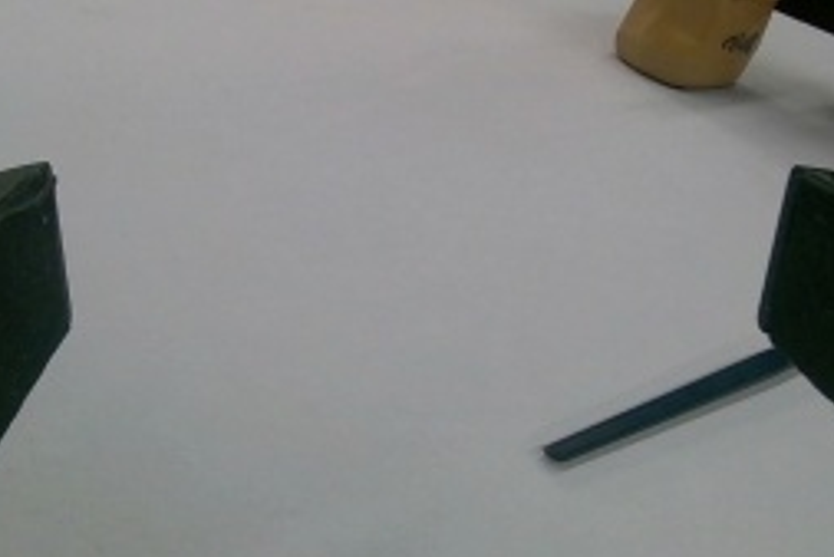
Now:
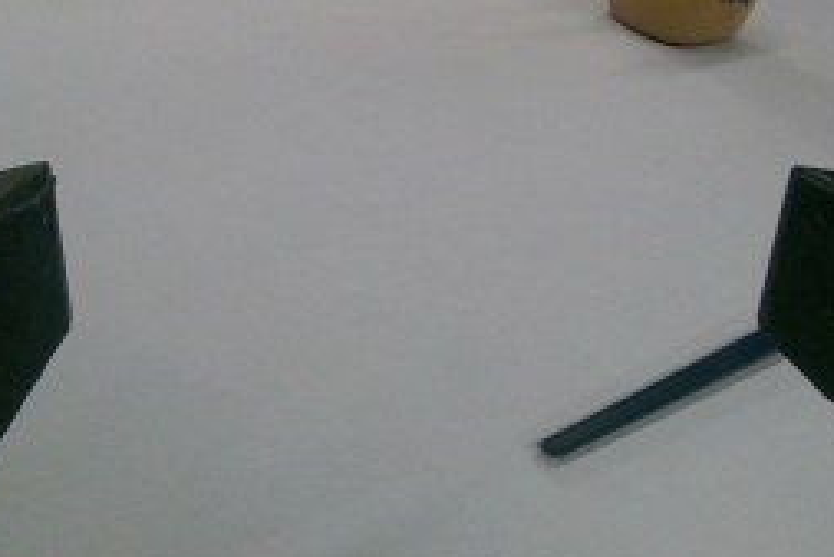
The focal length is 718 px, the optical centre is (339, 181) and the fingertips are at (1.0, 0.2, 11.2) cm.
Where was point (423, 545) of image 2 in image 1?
[431, 538]
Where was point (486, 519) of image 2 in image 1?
[491, 516]
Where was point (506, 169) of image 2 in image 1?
[513, 195]
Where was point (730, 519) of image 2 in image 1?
[728, 526]
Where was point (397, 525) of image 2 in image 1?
[406, 519]
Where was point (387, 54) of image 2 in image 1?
[400, 81]
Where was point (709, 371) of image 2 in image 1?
[711, 389]
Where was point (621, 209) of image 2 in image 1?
[624, 237]
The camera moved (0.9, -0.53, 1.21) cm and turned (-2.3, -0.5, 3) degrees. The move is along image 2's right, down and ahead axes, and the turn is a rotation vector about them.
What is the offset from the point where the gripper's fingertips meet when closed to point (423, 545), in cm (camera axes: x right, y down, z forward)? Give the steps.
Same point in image 1: (431, 538)
Lens distortion: small
Corrected for the turn = (431, 538) rotated by (2.3, 0.5, -3) degrees = (453, 498)
Shift in y = 498 - 545 = -47 px
Pixels from centre = 498 - 181 = 317 px
Depth = (focal length × move down - pixels from centre × move ahead) / shift = (718 × (-0.53) - 317 × 1.21) / (-47) = (-380.54 - 383.57) / (-47) = -764.11 / (-47) = 16.3 cm
Right of the camera = (x - centre x) × depth / focal length = (423 - 339) × 16.3 / 718 = 1.9 cm
Down from the camera = (y - centre y) × depth / focal length = (545 - 181) × 16.3 / 718 = 8.3 cm
Offset = (right, down, depth) - fingertips = (1.9, 8.3, 16.3) - (1.0, 0.2, 11.2) = (0.9, 8.1, 5.1) cm
If I closed now, would that point be between the fingertips? no
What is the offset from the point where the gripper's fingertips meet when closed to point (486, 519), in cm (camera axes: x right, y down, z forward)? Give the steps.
Same point in image 1: (491, 516)
Lens distortion: small
Corrected for the turn = (491, 516) rotated by (2.3, 0.5, -3) degrees = (511, 474)
Shift in y = 474 - 519 = -45 px
Pixels from centre = 474 - 181 = 293 px
Depth = (focal length × move down - pixels from centre × move ahead) / shift = (718 × (-0.53) - 293 × 1.21) / (-45) = (-380.54 - 354.53) / (-45) = -735.07 / (-45) = 16.3 cm
Right of the camera = (x - centre x) × depth / focal length = (486 - 339) × 16.3 / 718 = 3.3 cm
Down from the camera = (y - centre y) × depth / focal length = (519 - 181) × 16.3 / 718 = 7.7 cm
Offset = (right, down, depth) - fingertips = (3.3, 7.7, 16.3) - (1.0, 0.2, 11.2) = (2.3, 7.5, 5.1) cm
If I closed now, would that point be between the fingertips? no
